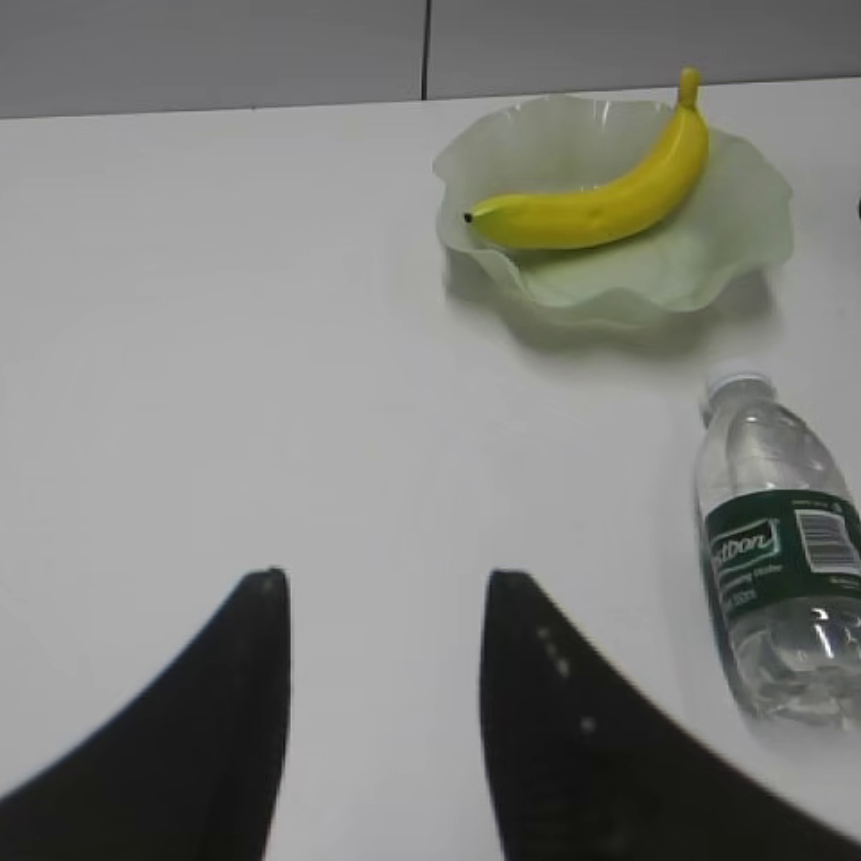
Input: the banana or the bottle nearer to camera
Use a full sentence.
Output: Weighing the banana against the bottle for camera distance, the nearer is the bottle.
Input: The bottle, length end to end? Roughly is fine. Use a full sentence.
Output: The real-world length of the bottle comes to approximately 17 centimetres.
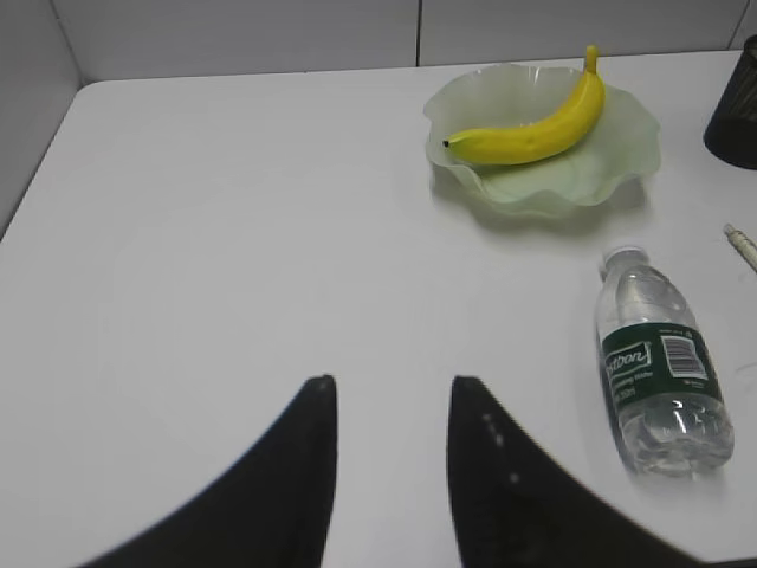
Input: the banana or the bottle nearer to camera
Use a full sentence.
Output: Weighing the banana against the bottle for camera distance, the nearer is the bottle.
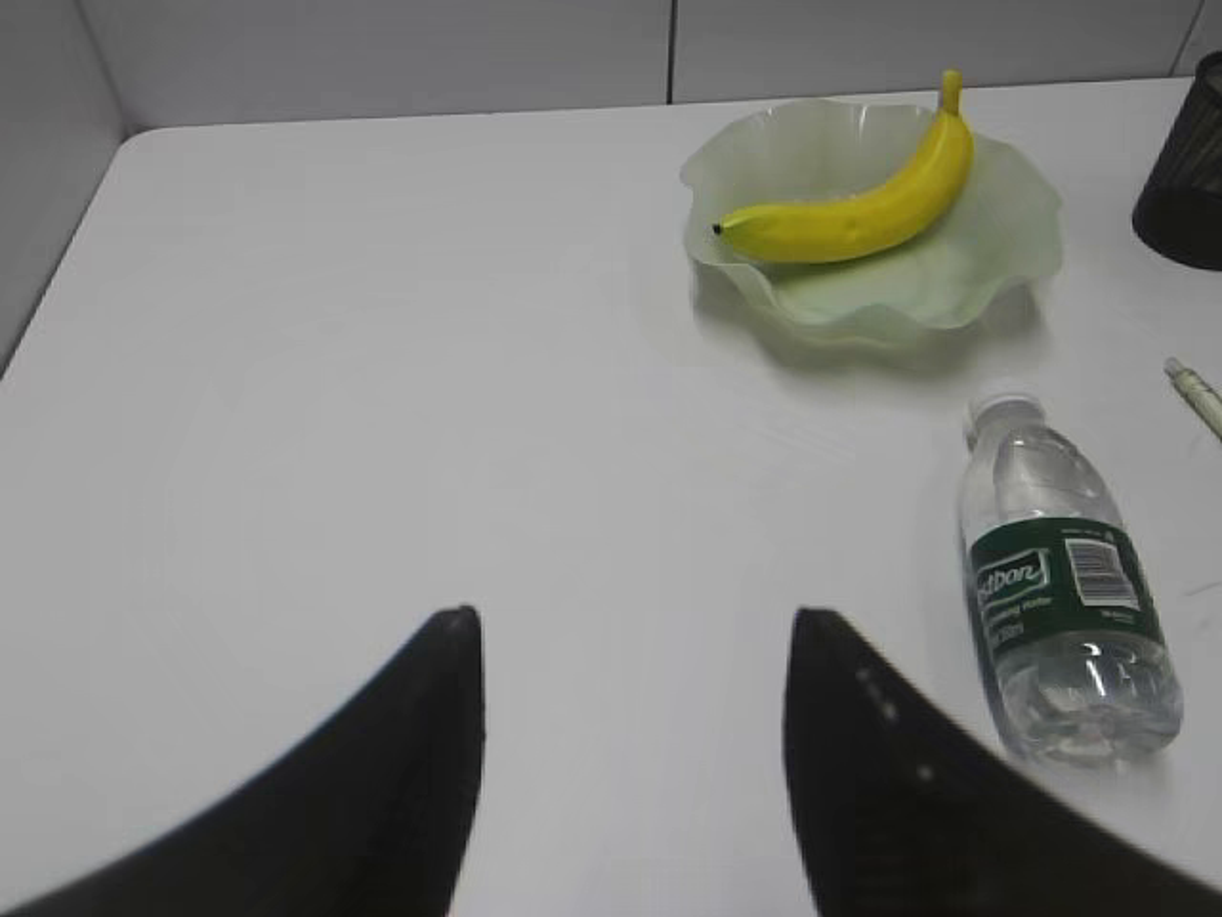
Input: the bottle or the pen nearer to camera
Use a full sentence.
Output: Weighing the bottle against the pen for camera distance, the nearer is the bottle.
